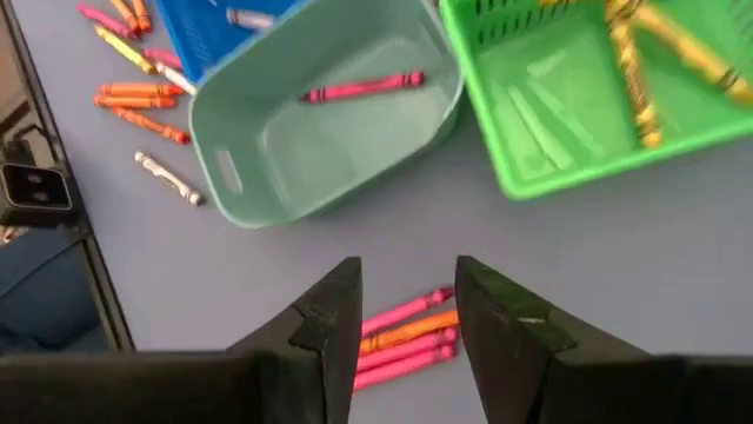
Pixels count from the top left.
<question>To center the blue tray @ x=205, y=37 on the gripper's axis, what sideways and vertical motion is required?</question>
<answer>left: 13.2 centimeters, up: 7.6 centimeters</answer>
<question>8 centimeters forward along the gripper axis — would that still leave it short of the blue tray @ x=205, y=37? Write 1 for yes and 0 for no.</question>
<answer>1</answer>
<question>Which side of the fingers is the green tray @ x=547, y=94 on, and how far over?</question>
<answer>right: 9.1 centimeters</answer>
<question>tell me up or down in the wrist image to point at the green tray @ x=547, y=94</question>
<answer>up</answer>
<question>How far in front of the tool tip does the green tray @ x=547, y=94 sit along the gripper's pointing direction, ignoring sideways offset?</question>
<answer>13.9 centimeters</answer>
